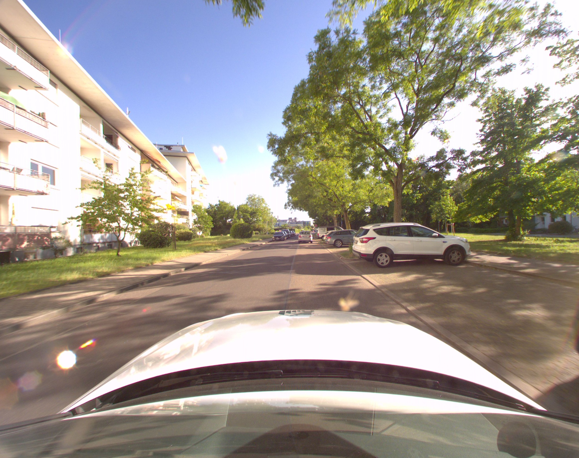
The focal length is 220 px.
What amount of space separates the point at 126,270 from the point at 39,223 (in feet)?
32.6

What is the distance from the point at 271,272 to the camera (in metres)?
7.69

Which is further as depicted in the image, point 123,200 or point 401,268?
point 123,200

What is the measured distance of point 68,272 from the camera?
729cm

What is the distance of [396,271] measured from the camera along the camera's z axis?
7.53 m

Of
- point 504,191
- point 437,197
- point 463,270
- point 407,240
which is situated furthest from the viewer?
point 437,197

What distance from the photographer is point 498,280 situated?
580 centimetres

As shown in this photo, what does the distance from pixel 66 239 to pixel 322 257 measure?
14570mm

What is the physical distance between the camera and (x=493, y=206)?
1795 cm

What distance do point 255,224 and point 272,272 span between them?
69.8 meters

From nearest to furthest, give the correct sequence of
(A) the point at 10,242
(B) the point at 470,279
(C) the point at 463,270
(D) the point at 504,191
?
(B) the point at 470,279 < (C) the point at 463,270 < (A) the point at 10,242 < (D) the point at 504,191

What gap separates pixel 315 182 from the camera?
2161 cm

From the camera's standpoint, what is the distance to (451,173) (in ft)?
44.7

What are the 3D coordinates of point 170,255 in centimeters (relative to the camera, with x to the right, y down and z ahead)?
(-697, 157, 1228)

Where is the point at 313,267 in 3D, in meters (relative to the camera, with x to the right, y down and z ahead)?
(0.79, 1.57, 8.58)

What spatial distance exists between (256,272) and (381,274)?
429 centimetres

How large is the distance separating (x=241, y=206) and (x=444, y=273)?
233 feet

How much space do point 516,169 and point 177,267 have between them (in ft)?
82.5

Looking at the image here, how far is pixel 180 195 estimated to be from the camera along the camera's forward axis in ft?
144

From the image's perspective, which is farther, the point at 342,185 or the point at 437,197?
the point at 437,197

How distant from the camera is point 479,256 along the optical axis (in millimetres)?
9064

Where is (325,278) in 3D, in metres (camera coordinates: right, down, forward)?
(0.95, 1.53, 6.53)

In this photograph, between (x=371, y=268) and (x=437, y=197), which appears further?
(x=437, y=197)
